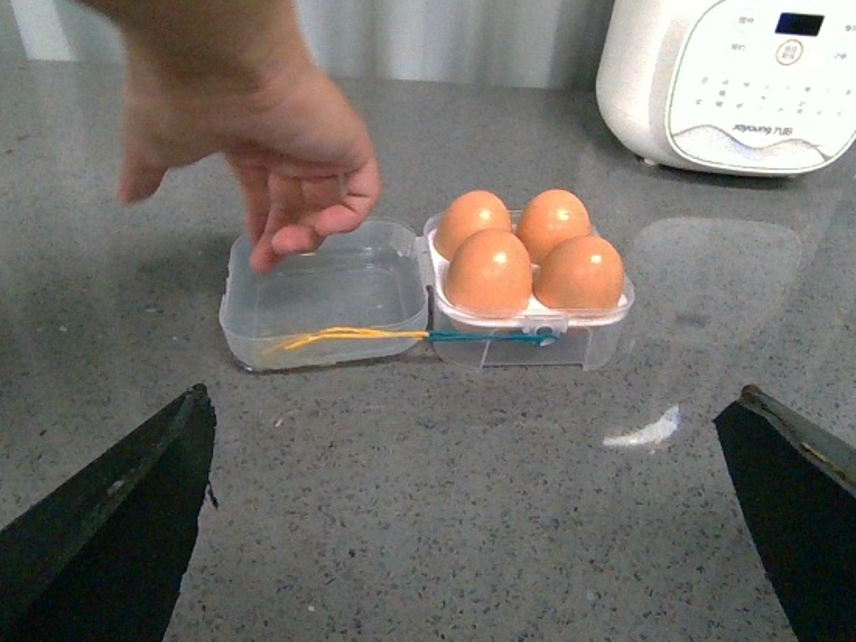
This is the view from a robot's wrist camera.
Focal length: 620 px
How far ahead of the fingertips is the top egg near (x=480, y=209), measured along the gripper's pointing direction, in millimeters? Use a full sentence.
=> The fingertips would draw even with the top egg near (x=480, y=209) after a forward move of 229 millimetres.
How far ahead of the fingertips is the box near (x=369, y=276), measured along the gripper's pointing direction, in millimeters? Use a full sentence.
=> The fingertips would draw even with the box near (x=369, y=276) after a forward move of 251 millimetres.
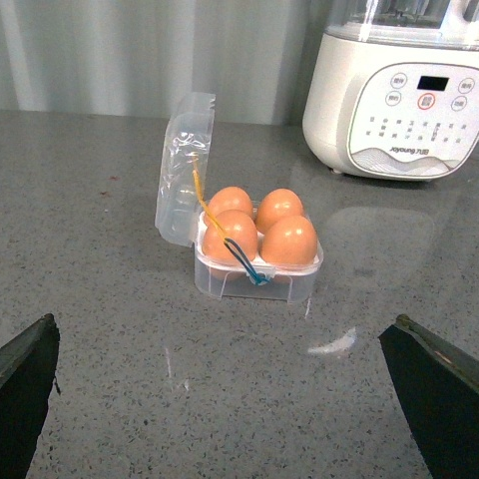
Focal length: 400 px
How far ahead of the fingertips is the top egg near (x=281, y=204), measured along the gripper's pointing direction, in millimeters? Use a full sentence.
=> The fingertips would draw even with the top egg near (x=281, y=204) after a forward move of 229 millimetres.
